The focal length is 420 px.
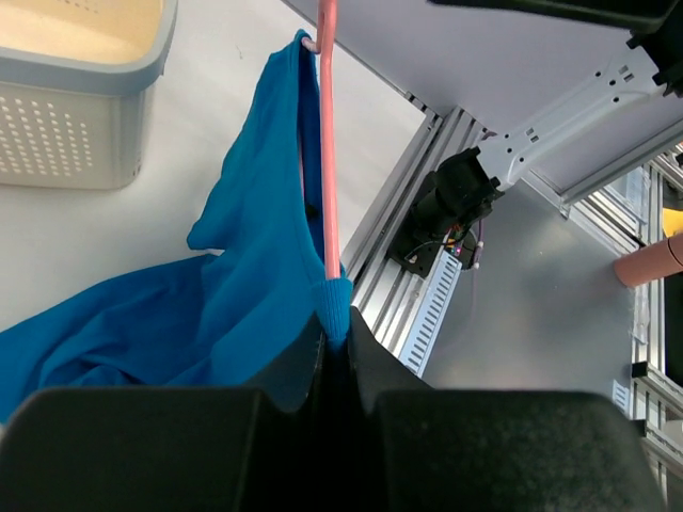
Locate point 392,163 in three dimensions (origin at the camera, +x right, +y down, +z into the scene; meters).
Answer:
(0.080, -0.157, 0.681)

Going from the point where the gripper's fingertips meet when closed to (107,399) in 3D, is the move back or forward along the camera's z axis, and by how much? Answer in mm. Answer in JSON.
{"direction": "back", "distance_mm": 116}

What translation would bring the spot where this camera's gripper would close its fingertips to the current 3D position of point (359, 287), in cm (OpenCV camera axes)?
(2.3, 1.7, 40.6)

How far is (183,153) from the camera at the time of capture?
526 mm

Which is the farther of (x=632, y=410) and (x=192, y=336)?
(x=632, y=410)

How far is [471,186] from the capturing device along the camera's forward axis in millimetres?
531

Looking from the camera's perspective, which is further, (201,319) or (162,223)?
(162,223)

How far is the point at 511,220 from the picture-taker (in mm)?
753

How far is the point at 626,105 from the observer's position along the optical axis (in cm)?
43.7

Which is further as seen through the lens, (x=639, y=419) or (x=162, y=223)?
(x=639, y=419)

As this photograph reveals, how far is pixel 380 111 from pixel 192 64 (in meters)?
0.311

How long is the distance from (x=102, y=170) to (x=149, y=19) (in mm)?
216

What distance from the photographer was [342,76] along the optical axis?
2.361 ft

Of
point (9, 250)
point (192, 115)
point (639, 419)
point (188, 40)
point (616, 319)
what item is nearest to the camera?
point (9, 250)

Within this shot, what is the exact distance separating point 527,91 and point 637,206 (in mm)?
466

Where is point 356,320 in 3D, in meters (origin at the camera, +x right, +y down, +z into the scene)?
(0.004, 0.018, 0.124)

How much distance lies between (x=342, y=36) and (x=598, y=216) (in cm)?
65.2

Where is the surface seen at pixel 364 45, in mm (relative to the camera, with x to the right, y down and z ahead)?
(42, -422, 812)

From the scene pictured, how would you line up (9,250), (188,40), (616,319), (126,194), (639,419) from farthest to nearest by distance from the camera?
1. (616,319)
2. (639,419)
3. (188,40)
4. (126,194)
5. (9,250)

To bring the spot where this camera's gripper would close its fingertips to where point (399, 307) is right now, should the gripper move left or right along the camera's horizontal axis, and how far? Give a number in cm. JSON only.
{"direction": "right", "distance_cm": 7.9}

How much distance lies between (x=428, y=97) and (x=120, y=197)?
0.607 meters

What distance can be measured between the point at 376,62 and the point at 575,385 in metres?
0.680

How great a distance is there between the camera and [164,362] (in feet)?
1.272

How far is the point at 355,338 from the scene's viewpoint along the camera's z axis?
107 millimetres

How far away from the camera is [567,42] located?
26.03 inches

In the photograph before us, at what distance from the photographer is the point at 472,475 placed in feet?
0.097

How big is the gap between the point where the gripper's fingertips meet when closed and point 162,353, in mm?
302
